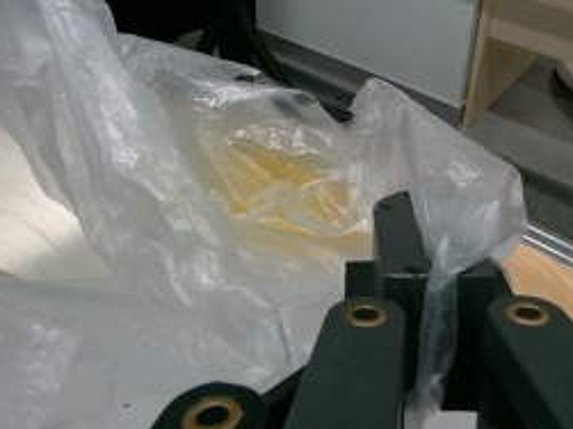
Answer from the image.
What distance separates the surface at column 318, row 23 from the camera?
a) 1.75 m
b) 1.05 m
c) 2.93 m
a

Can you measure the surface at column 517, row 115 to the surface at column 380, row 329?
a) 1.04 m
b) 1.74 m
b

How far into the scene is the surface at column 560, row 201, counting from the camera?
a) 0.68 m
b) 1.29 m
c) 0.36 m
b

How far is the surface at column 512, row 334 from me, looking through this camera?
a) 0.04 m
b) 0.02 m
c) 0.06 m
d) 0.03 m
c

